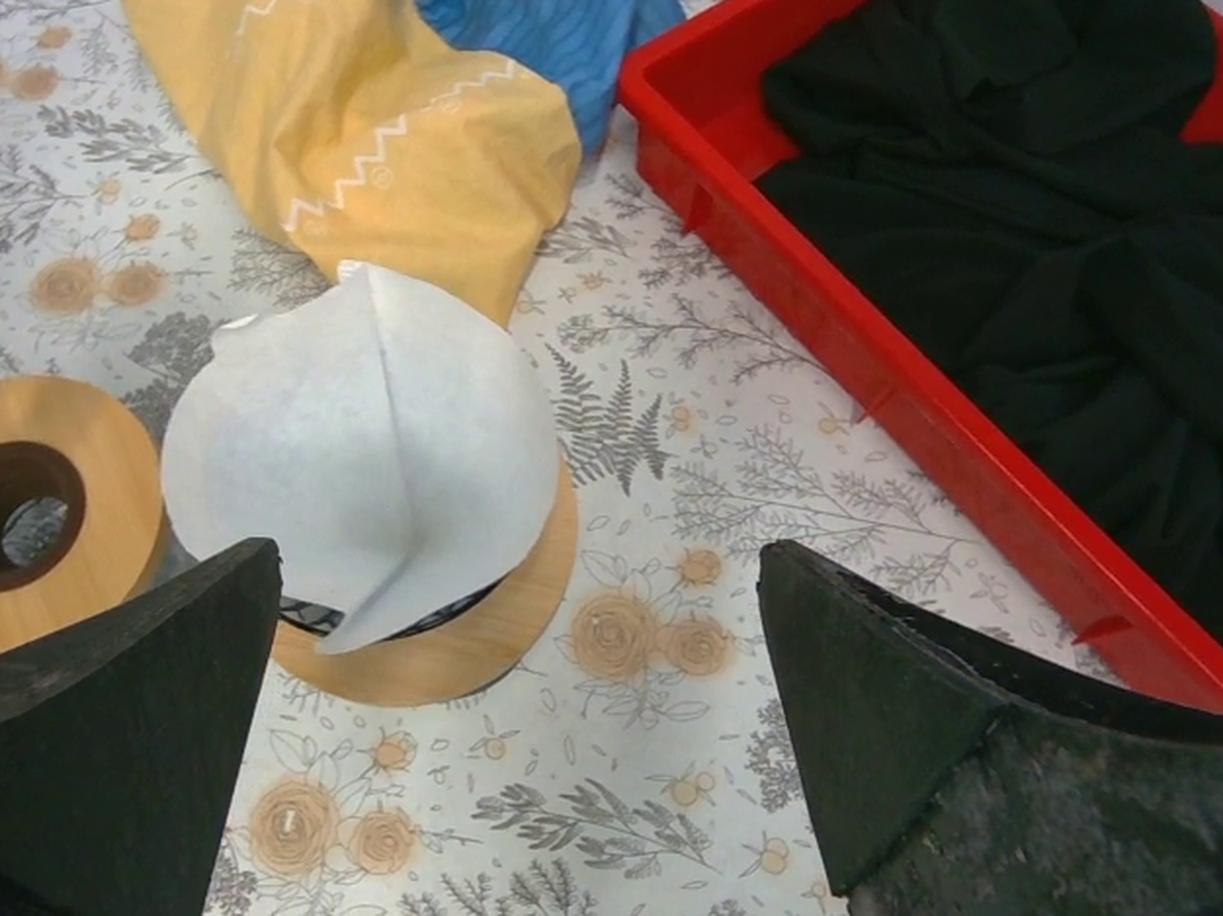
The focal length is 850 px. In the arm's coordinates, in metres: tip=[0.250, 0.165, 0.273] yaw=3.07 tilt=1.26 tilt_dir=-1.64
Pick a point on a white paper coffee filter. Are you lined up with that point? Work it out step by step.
White paper coffee filter: at (360, 442)
Going straight down, the gripper lands at: (533, 708)
Error right in the picture ≈ -0.041 m
Error up in the picture ≈ 0.045 m
Picture right, in the arm's axes = (cos(yaw), sin(yaw)) = (cos(3.07), sin(3.07)) = (-0.997, 0.072)
Picture up, in the arm's axes = (-sin(yaw), cos(yaw)) = (-0.072, -0.997)
Move = error right * picture right + error up * picture up = -0.041 * (-0.997, 0.072) + 0.045 * (-0.072, -0.997) = (0.038, -0.048) m
Goal = tip + move = (0.250, 0.165) + (0.038, -0.048) = (0.288, 0.117) m
Distance to move = sqrt(0.038^2 + (-0.048)^2) = 0.061 m
Lined up (within 0.02 m)? 0.061 >= 0.02, so no
